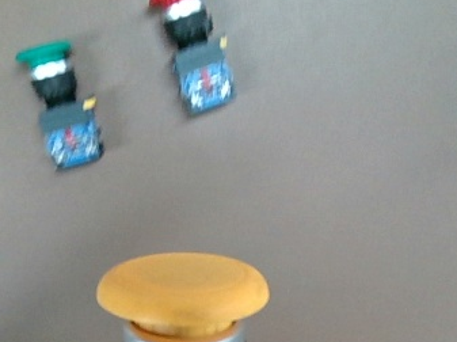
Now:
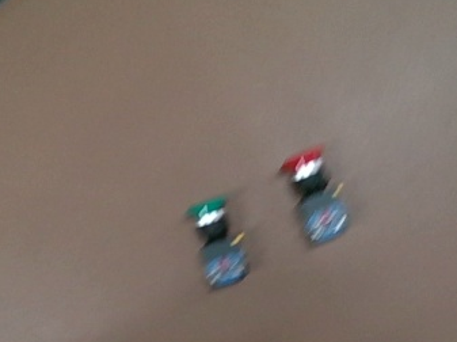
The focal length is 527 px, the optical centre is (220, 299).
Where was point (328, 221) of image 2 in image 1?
[211, 85]
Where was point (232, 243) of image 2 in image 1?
[84, 108]
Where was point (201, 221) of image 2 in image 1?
[39, 74]
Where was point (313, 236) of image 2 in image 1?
[192, 104]
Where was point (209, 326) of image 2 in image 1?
[56, 219]
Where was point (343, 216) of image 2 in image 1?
[230, 78]
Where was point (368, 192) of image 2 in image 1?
[262, 48]
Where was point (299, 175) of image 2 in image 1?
[173, 15]
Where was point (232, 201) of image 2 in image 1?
[82, 48]
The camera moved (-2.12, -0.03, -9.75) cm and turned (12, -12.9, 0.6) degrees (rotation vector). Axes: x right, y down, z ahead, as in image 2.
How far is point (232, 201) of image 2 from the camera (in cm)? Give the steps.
Same point in image 1: (82, 48)
Lens distortion: small
Without the rotation = (82, 48) rotated by (-12, 12.9, -0.6) degrees = (207, 179)
Parallax in x = 207 - 232 = -25 px
Pixels from centre = 207 - 220 = -13 px
Depth = (focal length * move right - pixels from centre * move ahead) / parallax = (527 * (-2.12) - (-13) * (-9.75)) / (-25) = (-1117.24 - 126.75) / (-25) = -1243.99 / (-25) = 49.8 cm
